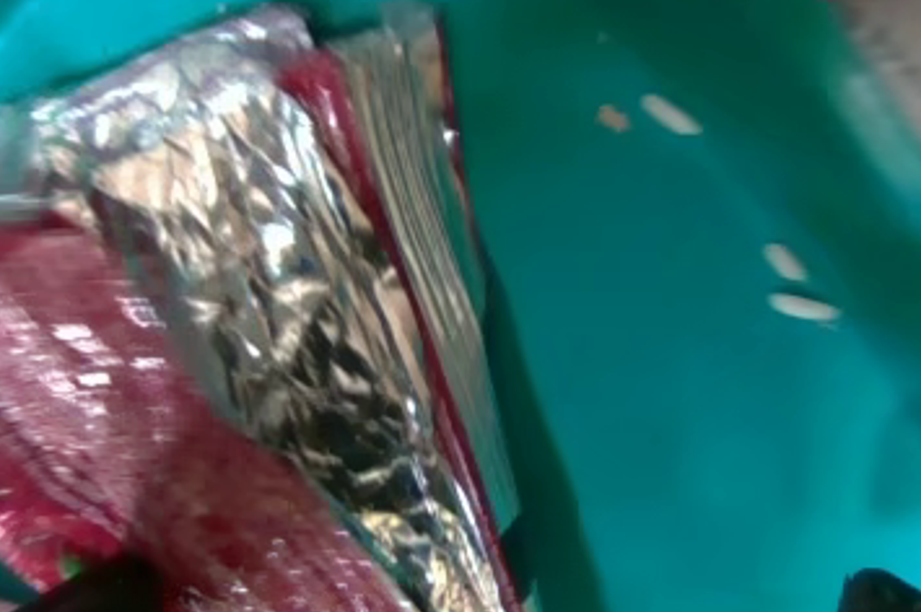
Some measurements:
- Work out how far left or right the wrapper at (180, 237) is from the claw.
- left 28 mm
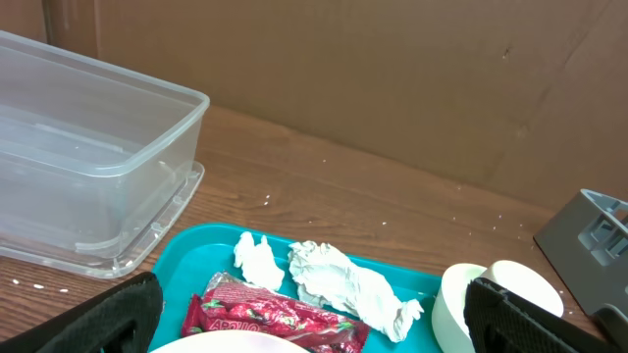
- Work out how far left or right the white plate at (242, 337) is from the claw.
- left 48 mm
